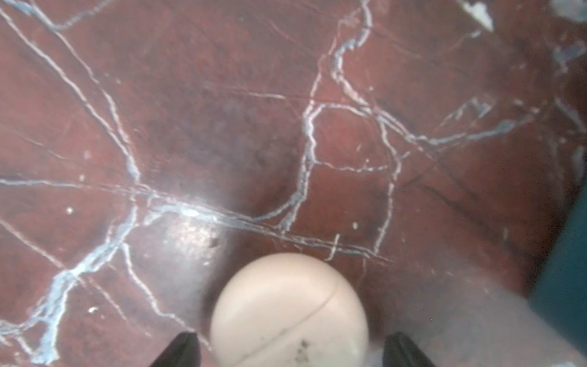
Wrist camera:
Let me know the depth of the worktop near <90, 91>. 8.9 cm
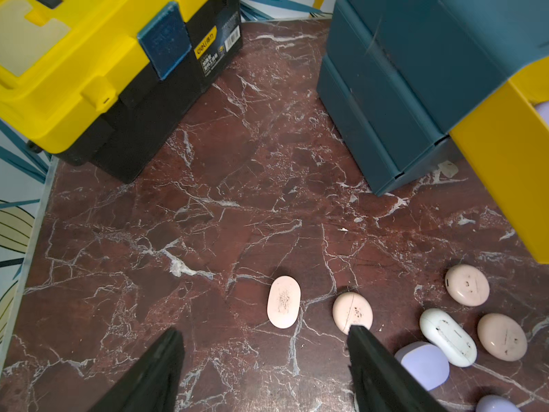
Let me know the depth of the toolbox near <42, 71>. 20.4 cm
